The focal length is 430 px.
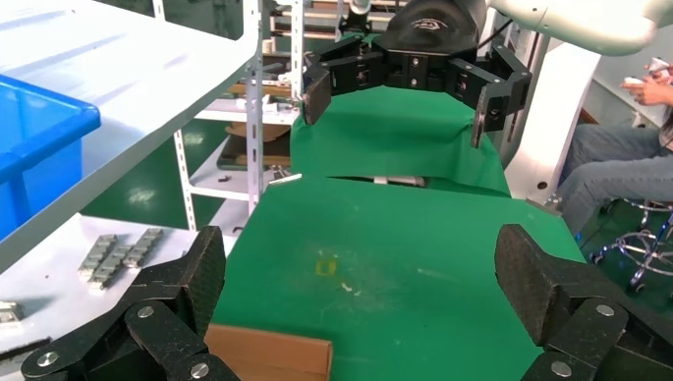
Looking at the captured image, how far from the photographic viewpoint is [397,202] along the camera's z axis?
879 millimetres

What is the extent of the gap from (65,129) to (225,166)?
1666 mm

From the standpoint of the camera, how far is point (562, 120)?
5.997 feet

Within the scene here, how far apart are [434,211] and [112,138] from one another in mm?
615

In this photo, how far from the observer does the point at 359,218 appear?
2.695ft

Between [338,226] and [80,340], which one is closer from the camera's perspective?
[80,340]

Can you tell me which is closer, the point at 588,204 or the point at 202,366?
the point at 202,366

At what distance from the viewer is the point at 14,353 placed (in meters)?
0.628

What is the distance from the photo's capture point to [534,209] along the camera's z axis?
34.68 inches

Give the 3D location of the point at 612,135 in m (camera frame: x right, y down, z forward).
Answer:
(1.281, -0.256, 2.007)

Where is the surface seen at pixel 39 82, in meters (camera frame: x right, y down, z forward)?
(-0.319, -0.116, 0.457)

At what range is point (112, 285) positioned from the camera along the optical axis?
79.2 centimetres

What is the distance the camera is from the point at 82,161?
0.369 meters

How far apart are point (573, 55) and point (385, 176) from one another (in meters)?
0.908

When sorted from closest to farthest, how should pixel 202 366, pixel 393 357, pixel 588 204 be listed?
pixel 202 366 → pixel 393 357 → pixel 588 204

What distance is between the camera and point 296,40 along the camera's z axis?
4.463 feet

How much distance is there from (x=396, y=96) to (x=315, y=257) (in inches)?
36.30
